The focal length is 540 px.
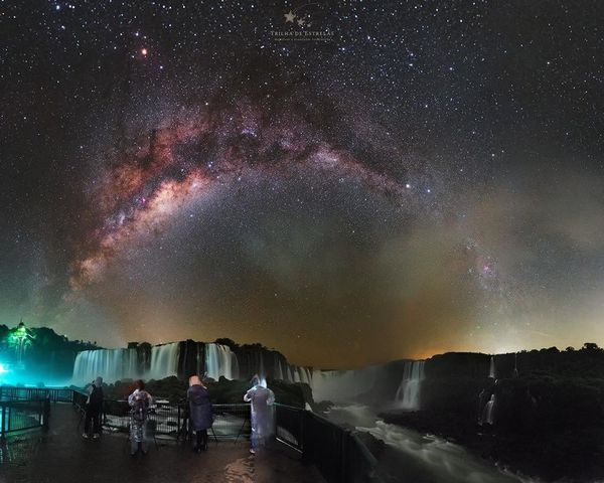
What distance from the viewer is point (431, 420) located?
74.4 metres

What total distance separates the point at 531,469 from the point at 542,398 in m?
19.0

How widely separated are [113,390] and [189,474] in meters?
41.5

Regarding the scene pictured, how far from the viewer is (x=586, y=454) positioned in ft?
177

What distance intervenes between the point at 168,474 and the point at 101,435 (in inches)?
342

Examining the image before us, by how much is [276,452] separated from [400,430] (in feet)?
199

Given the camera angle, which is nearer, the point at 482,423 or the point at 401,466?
the point at 401,466

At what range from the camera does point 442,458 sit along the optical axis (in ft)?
171

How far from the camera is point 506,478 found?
156 feet

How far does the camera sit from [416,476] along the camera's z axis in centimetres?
4297

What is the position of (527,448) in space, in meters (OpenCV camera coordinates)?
(23.37, 21.40, 56.34)

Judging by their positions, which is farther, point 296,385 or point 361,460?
point 296,385

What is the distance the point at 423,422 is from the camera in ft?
239

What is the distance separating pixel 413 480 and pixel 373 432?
2585cm

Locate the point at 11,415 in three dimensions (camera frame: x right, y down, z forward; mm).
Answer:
(-9838, 5882, 18453)

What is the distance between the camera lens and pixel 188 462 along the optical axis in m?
13.2

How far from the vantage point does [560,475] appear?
161 feet

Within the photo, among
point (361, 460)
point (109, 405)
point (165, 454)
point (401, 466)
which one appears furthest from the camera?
point (401, 466)

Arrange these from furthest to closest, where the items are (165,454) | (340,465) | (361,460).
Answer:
(165,454), (340,465), (361,460)

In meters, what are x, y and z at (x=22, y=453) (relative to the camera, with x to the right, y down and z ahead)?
(-7.34, 5.57, 14.32)

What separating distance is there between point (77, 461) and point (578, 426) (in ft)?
206

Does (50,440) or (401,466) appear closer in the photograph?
(50,440)

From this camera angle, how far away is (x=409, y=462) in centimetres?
4741
